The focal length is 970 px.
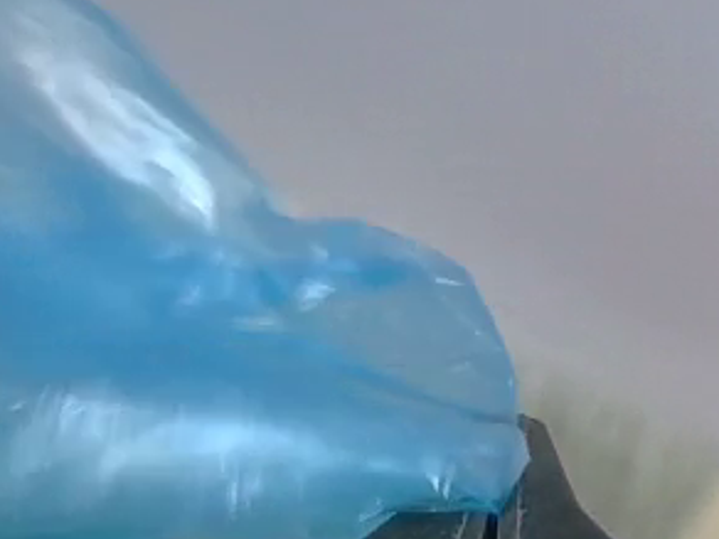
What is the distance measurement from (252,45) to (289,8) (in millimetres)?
47

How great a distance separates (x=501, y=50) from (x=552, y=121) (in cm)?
5.1

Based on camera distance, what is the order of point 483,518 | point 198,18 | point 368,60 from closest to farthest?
point 483,518
point 368,60
point 198,18

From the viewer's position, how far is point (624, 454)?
0.635 meters

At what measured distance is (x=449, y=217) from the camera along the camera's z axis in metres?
0.658

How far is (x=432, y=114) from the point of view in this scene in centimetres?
59.2

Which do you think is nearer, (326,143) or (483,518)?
(483,518)

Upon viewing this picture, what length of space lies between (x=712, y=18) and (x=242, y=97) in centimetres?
32.5

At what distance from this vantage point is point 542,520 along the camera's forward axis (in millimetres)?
99

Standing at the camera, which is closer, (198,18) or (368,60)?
(368,60)

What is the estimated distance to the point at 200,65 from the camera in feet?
2.162

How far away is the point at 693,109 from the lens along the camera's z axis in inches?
19.29

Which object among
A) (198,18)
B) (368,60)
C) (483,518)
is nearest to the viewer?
(483,518)

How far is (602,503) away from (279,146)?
1.066ft

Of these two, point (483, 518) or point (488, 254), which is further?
point (488, 254)

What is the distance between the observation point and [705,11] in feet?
1.467

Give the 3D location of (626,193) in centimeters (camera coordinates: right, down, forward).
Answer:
(15.7, -4.5, 55.8)

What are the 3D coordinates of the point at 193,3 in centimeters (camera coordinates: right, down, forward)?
(-9.7, -15.9, 61.8)

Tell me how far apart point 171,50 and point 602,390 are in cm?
36.6

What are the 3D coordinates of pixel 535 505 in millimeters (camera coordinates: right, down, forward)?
(19, 26, 103)

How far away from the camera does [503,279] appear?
67.8 centimetres

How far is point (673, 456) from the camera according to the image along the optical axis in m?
0.638
